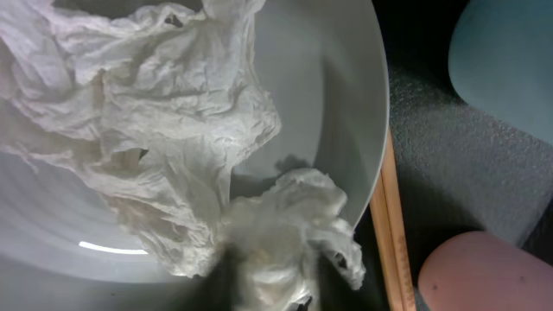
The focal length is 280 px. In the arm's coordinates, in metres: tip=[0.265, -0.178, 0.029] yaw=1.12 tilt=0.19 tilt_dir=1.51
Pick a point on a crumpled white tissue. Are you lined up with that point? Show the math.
Crumpled white tissue: at (173, 112)
Going straight down, the gripper lands at: (274, 255)
Error right in the image: about -0.030 m
Error up in the image: about 0.046 m
Image right, in the arm's axes = (cos(yaw), sin(yaw)) = (cos(1.12), sin(1.12)) = (0.436, 0.900)
Image up, in the arm's axes = (-sin(yaw), cos(yaw)) = (-0.900, 0.436)
Move = error right * image right + error up * image up = -0.030 * (0.436, 0.900) + 0.046 * (-0.900, 0.436) = (-0.054, -0.007) m
New position = tip + move = (0.265, -0.178) + (-0.054, -0.007) = (0.211, -0.185) m
Length of the move = sqrt((-0.054)^2 + (-0.007)^2) = 0.054 m
Lined up (within 0.02 m)? 0.054 >= 0.02, so no
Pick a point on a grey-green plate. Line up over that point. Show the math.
Grey-green plate: at (328, 95)
Going straight down, the gripper lands at: (274, 255)
Error right in the image: about 0.028 m
Error up in the image: about 0.047 m
Image right, in the arm's axes = (cos(yaw), sin(yaw)) = (cos(1.12), sin(1.12)) = (0.436, 0.900)
Image up, in the arm's axes = (-sin(yaw), cos(yaw)) = (-0.900, 0.436)
Move = error right * image right + error up * image up = 0.028 * (0.436, 0.900) + 0.047 * (-0.900, 0.436) = (-0.030, 0.046) m
New position = tip + move = (0.265, -0.178) + (-0.030, 0.046) = (0.235, -0.132) m
Length of the move = sqrt((-0.030)^2 + 0.046^2) = 0.055 m
Lined up before moving (within 0.02 m)? 0.055 >= 0.02, so no
